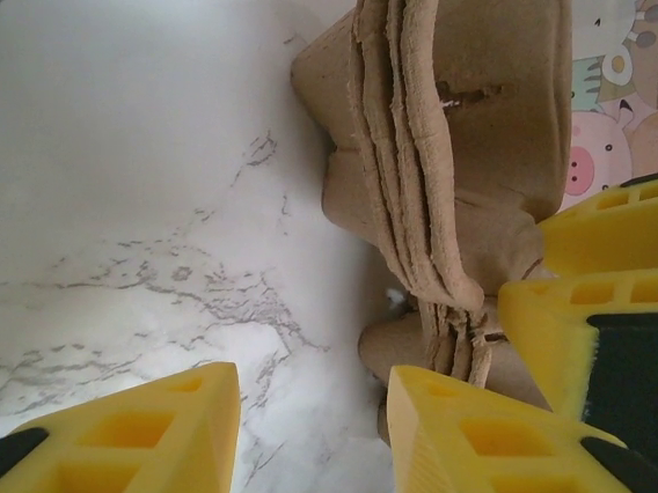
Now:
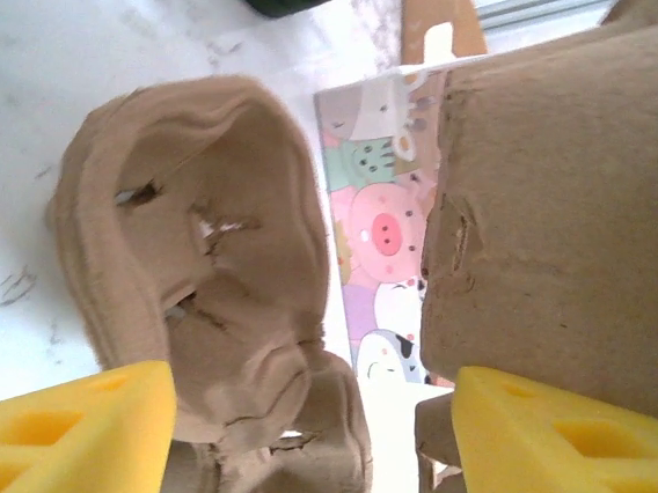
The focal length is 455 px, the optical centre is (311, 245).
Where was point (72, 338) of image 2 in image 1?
[298, 212]
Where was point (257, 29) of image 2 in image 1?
out of view
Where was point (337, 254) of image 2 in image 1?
hidden
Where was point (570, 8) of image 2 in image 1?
out of view
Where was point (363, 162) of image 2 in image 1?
hidden
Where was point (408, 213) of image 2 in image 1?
[608, 147]
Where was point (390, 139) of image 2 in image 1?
[601, 59]
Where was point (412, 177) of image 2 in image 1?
[623, 104]
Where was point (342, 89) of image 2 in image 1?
hidden
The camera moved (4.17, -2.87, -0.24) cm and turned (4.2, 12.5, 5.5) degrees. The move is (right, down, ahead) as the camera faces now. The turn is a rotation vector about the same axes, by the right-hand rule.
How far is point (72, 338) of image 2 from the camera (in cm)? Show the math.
Same point in image 1: (298, 212)
Lens distortion: small
Corrected for the turn = (298, 212) rotated by (-4.2, -12.5, -5.5) degrees = (195, 251)
Disparity in x = 195 − 72 = 123 px
Pixels from centre = 195 − 311 = -116 px
Depth = (focal length × move right − pixels from centre × move ahead) ÷ disparity = (455 × 4.17 − (-116) × (-0.24)) ÷ 123 = (1897.35 − 27.84) ÷ 123 = 1869.51 ÷ 123 = 15.2 cm
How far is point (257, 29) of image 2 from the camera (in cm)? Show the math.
Same point in image 1: out of view, so can't triangulate
Depth by eye ≈ 24.5 cm
